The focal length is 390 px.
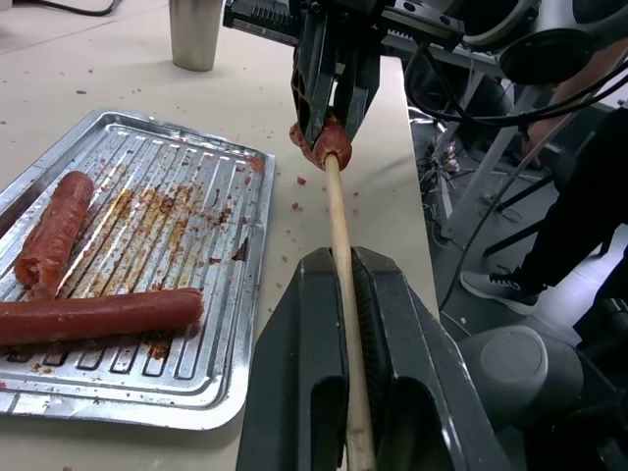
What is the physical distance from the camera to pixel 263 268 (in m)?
0.221

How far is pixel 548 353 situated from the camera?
1.108ft

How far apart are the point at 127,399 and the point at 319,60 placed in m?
0.161

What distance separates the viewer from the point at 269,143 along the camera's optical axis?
0.341 m

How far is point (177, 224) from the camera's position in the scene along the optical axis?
0.762 ft

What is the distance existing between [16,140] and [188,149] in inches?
4.48

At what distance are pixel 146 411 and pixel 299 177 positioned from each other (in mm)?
207

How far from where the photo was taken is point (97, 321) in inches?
6.32

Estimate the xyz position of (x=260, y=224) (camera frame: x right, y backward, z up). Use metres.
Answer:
(-0.030, -0.240, 0.009)

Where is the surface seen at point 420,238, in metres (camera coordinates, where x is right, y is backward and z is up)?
(0.081, -0.283, 0.000)

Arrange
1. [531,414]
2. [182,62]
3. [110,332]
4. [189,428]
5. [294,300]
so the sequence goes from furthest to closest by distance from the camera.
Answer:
[182,62] > [531,414] > [110,332] > [189,428] > [294,300]

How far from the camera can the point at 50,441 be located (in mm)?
134

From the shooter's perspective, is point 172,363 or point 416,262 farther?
point 416,262

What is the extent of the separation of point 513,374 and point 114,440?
0.335m

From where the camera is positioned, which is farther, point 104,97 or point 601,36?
point 104,97

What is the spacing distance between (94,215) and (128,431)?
0.425 feet

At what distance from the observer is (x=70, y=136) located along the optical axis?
268 millimetres

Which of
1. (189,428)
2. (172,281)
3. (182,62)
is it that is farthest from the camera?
(182,62)

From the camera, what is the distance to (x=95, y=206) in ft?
0.746

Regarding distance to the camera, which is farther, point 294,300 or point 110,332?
point 110,332

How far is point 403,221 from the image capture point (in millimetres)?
296

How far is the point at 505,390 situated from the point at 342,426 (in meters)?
0.352

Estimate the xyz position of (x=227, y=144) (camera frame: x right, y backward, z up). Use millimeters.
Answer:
(-67, -313, 76)
